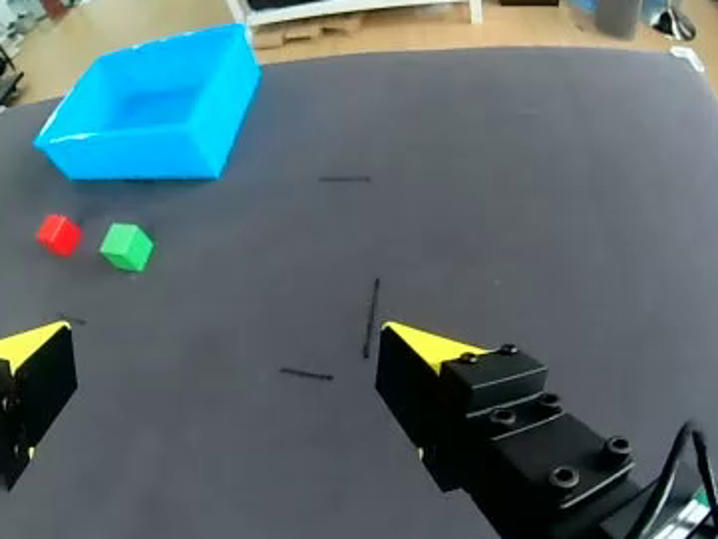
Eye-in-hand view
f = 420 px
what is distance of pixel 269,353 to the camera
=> 0.283 m or so.
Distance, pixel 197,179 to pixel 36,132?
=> They're about 0.380 m apart.
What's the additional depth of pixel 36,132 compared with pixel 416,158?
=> That's about 0.144 m.
